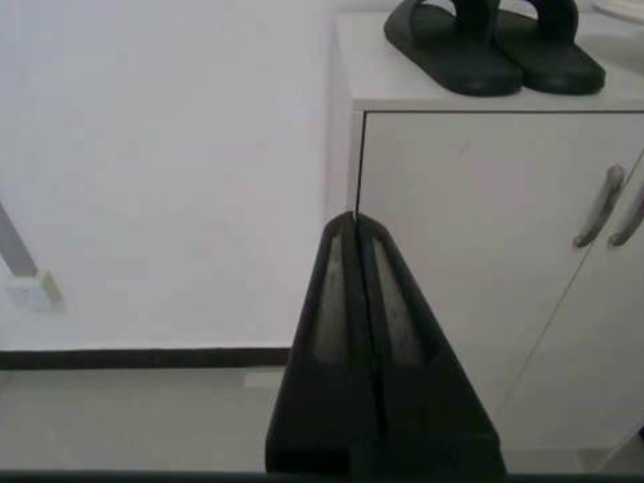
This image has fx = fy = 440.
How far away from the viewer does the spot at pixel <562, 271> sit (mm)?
415 millimeters.
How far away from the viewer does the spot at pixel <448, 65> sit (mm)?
310 millimeters.
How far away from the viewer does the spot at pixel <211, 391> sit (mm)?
852 millimeters.
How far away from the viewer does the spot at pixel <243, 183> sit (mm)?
624 millimeters.
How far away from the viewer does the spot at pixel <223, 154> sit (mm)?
595 millimeters.
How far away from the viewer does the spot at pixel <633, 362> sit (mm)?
525 millimeters.
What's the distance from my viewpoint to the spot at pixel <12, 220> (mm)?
647 millimeters.
